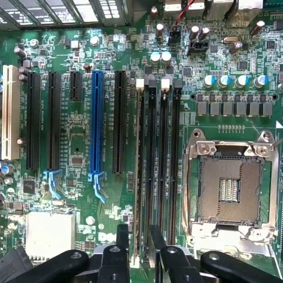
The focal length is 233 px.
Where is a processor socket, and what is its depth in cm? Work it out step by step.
Location: (229, 188)
Endpoints: (228, 247), (232, 140)
Size in pixels = sqrt((232 - 228)^2 + (247 - 140)^2) = 107 px
True size ≈ 8.9 cm
Distance from the camera = focal length * true size / size in pixels = 233 * 8.9 / 107 = 19.4 cm
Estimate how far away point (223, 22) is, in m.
0.196
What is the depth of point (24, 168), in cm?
22.5
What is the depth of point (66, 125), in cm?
21.8
